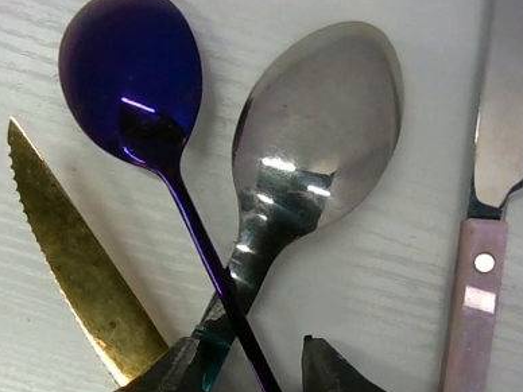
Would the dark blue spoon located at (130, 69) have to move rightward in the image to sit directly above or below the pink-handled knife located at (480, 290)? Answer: yes
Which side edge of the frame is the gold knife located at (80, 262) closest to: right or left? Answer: left
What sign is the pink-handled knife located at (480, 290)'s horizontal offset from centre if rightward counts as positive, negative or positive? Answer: positive
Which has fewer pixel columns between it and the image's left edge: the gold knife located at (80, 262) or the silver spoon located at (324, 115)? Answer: the gold knife
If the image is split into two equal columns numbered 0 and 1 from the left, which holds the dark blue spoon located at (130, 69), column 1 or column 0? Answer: column 0
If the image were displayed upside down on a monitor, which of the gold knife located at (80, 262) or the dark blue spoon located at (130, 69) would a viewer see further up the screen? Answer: the gold knife
